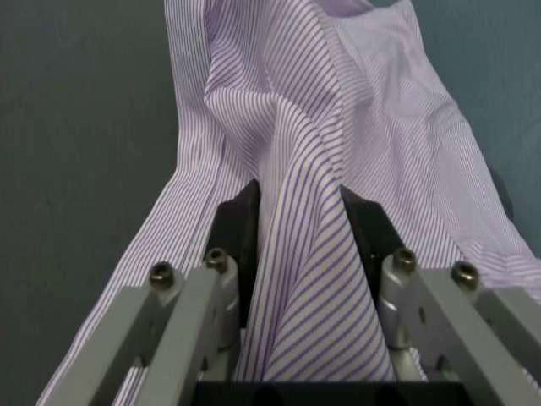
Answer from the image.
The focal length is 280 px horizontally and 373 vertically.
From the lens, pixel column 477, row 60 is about 33.7 centimetres away.
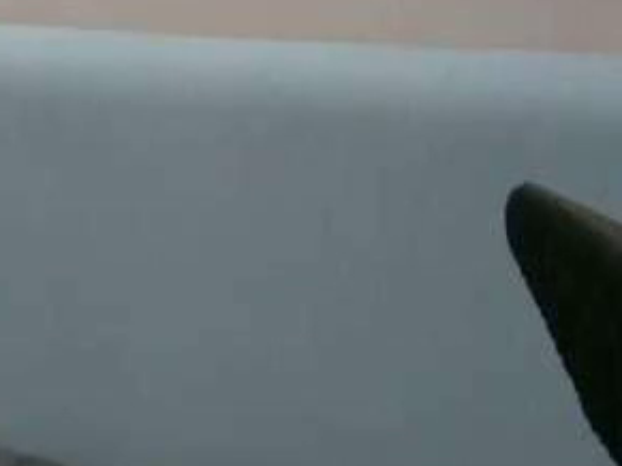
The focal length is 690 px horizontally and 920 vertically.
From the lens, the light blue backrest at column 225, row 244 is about 70.1 centimetres away.
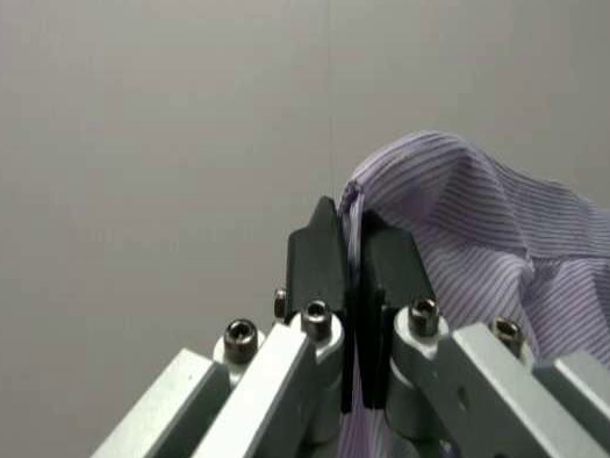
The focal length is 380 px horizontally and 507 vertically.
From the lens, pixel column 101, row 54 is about 86.3 centimetres away.
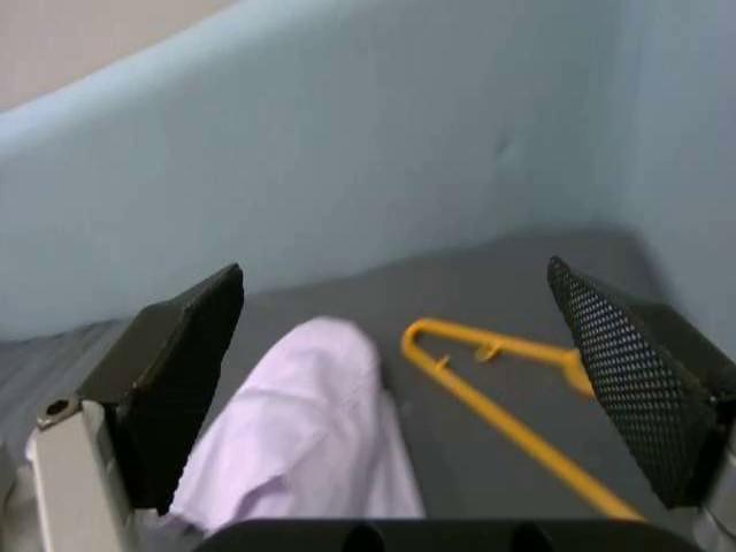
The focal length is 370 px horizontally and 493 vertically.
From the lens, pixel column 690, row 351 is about 7.9 centimetres away.
